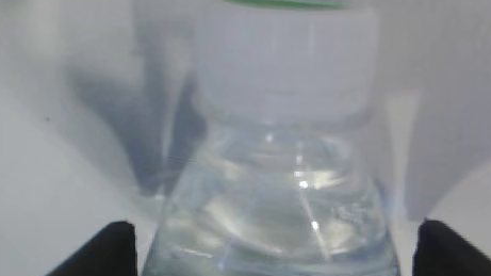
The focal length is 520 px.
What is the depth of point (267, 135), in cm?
12.4
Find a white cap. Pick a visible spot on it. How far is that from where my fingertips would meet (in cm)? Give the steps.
Where the fingertips would meet: pixel (275, 258), depth ~ 12.0 cm
White cap: pixel (282, 59), depth ~ 11.9 cm
Ahead = object depth - fingertip depth = 11.9 - 12.0 = -0.1 cm
Right of the fingertips ~ 0.2 cm
Down from the fingertips ~ -4.6 cm
Total distance = sqrt(ahead**2 + right**2 + down**2) = sqrt((-0.1)**2 + 0.2**2 + (-4.6)**2) = 4.6 cm
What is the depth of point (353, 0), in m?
0.12
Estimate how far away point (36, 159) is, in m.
0.14
